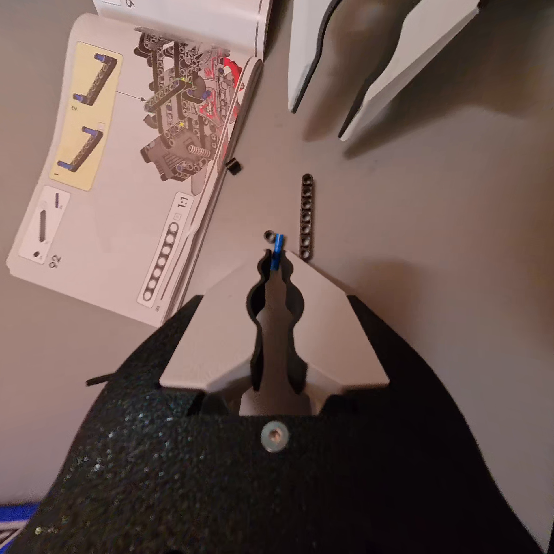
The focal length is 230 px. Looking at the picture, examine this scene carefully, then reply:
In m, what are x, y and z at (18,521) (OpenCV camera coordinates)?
(-0.156, 0.147, 0.140)

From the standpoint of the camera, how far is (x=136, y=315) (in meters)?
0.16

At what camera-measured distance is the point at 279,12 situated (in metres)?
0.16

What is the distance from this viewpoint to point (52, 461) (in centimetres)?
15.7

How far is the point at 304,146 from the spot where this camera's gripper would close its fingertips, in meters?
0.08

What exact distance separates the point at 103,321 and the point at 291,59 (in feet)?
0.63

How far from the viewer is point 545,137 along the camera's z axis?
5.80 inches

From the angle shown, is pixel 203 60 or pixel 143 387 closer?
pixel 143 387

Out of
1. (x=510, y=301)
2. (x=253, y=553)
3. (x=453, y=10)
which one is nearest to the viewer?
(x=253, y=553)

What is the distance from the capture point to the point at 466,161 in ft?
0.49

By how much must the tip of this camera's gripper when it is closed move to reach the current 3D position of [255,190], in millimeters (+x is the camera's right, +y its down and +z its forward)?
(-15, -45, 7)

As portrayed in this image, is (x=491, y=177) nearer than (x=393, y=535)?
No

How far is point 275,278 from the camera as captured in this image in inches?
6.11

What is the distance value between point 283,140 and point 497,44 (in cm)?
15.1

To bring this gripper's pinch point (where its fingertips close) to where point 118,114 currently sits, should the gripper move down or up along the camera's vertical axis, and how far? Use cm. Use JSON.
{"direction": "up", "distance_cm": 9.8}

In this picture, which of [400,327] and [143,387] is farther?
[400,327]

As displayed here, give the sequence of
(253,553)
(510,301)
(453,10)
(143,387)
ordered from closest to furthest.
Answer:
(253,553), (143,387), (453,10), (510,301)

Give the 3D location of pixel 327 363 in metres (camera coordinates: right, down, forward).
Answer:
(0.015, 0.026, 0.070)

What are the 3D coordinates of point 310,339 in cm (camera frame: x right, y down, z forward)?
(1.1, 2.1, 7.7)

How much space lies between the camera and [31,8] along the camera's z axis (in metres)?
0.18

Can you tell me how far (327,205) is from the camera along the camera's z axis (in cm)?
15.5

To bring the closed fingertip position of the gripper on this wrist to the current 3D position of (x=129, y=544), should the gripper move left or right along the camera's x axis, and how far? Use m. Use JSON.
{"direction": "left", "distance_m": 0.023}

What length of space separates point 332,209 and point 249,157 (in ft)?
0.22

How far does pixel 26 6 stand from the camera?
177mm

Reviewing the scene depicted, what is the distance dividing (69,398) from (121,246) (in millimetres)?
110

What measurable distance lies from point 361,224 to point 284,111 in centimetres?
9.4
